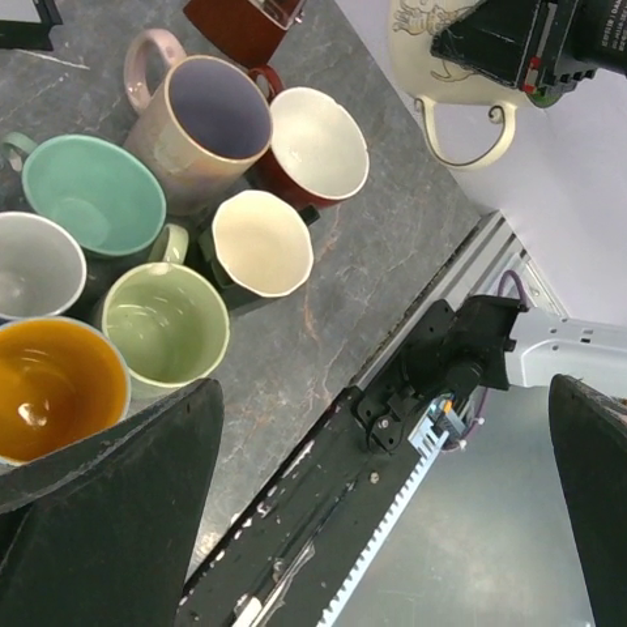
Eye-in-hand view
Operator: If the wrist turned the camera away from the cream mug at (x=207, y=92), would it be turning left or right? Return JSON.
Robot: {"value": "right"}
Operator: Seen from the wrist camera, if a straight sideways move brings the gripper against the handle at (x=156, y=38), which side of the handle at (x=156, y=38), right or left, stays untouched? Return JSON.
Robot: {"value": "left"}
Operator: To centre the cream mug at (x=207, y=92) in the next shot, should the wrist yaw right or left? Return JSON.
Robot: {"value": "left"}
Operator: Does dragging the handle at (x=156, y=38) rightward take it away from the middle of the image? Return JSON.
Robot: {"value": "no"}
